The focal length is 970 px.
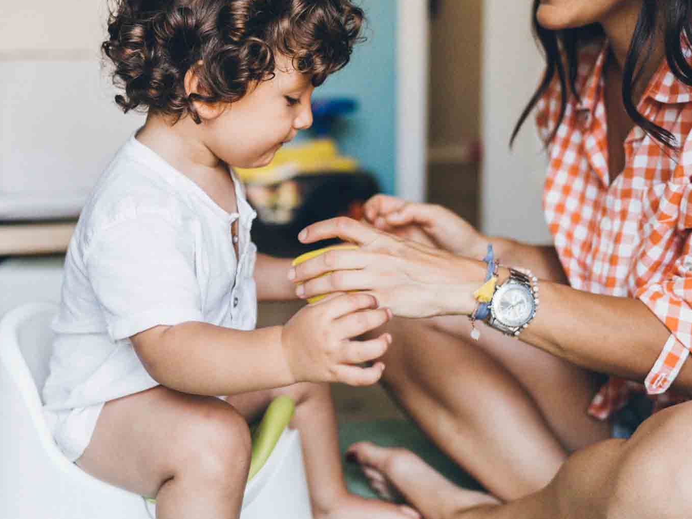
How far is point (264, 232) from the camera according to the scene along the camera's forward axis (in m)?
2.72

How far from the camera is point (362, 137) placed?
9.94 feet

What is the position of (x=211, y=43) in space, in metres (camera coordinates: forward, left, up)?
(0.97, 0.13, 0.21)

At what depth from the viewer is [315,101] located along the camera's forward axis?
2.80 metres

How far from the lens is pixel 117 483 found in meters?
1.01

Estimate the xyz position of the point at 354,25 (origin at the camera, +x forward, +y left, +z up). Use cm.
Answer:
(108, -1, 26)

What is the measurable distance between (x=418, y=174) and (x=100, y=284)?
82.6 inches

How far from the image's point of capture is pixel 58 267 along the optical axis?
2175mm

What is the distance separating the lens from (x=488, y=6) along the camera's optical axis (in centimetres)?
256

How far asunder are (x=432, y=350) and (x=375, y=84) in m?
1.82

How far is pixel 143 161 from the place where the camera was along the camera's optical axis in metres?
1.00

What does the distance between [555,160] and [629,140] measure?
0.13 meters

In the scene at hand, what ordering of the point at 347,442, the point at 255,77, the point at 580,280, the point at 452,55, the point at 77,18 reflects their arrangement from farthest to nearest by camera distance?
1. the point at 452,55
2. the point at 77,18
3. the point at 347,442
4. the point at 580,280
5. the point at 255,77

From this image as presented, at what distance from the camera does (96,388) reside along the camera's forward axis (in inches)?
40.1

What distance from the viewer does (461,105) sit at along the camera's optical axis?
4957 millimetres

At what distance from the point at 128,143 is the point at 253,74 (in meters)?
0.16

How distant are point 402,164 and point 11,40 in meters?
1.19

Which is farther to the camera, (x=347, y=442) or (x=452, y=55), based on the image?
(x=452, y=55)

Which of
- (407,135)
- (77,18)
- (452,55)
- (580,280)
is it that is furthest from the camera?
(452,55)

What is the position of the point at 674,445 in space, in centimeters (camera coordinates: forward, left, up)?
(91, -31, -17)

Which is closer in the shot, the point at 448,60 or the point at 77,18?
the point at 77,18

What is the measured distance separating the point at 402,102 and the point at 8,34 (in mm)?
1157

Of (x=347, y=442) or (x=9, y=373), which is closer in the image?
(x=9, y=373)
